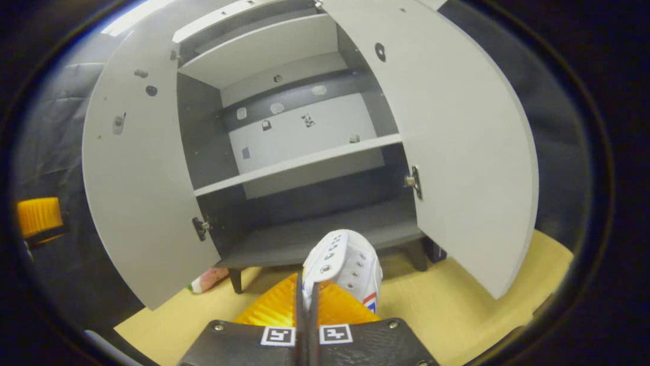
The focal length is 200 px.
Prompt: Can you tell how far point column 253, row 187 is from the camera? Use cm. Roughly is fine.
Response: 62

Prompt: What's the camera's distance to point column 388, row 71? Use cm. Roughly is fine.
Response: 24

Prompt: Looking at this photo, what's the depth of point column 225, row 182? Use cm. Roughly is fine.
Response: 36

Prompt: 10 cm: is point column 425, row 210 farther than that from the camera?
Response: yes

